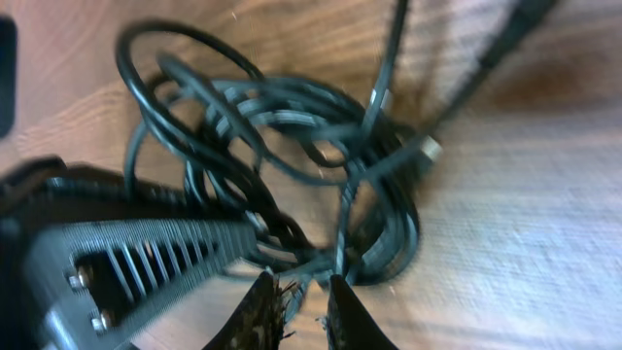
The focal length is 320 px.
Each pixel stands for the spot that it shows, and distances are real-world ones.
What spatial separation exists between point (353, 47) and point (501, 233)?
0.319 feet

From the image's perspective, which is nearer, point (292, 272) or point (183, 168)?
point (292, 272)

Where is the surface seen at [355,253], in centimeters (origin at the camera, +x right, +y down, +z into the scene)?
(2.2, 3.7, 14.5)

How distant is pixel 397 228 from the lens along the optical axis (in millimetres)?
126

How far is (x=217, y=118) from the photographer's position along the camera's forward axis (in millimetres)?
105

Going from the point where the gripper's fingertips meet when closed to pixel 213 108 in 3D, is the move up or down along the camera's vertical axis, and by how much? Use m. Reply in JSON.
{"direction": "up", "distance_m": 0.056}

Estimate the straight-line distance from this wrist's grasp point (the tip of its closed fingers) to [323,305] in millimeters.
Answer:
126

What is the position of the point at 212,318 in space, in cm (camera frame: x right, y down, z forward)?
(-10.0, 15.1, 32.7)

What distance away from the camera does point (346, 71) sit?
139 mm

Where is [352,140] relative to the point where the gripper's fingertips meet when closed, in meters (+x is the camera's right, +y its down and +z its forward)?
(0.015, -0.046, 0.012)

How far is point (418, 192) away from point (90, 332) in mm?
139

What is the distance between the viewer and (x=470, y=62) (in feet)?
0.361

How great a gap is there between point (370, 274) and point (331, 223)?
4.0cm

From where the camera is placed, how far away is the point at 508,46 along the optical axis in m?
0.102

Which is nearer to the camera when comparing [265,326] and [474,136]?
[265,326]

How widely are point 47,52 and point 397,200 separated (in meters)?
0.408

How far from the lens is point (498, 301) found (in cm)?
13.6

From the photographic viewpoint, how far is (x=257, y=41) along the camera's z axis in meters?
0.162

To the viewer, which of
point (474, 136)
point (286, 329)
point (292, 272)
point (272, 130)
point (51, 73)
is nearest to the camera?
point (474, 136)

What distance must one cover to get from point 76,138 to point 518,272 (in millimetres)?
450

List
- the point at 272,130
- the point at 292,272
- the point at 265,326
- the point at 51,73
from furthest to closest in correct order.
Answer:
the point at 51,73, the point at 272,130, the point at 292,272, the point at 265,326

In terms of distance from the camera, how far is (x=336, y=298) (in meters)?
0.076

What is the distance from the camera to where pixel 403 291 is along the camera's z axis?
16.4 cm

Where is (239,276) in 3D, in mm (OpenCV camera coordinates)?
(-57, 86, 262)

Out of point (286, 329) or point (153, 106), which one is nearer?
point (153, 106)

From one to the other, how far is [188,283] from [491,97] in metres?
0.135

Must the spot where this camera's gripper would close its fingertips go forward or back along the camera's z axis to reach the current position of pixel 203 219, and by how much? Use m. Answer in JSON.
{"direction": "forward", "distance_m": 0.027}
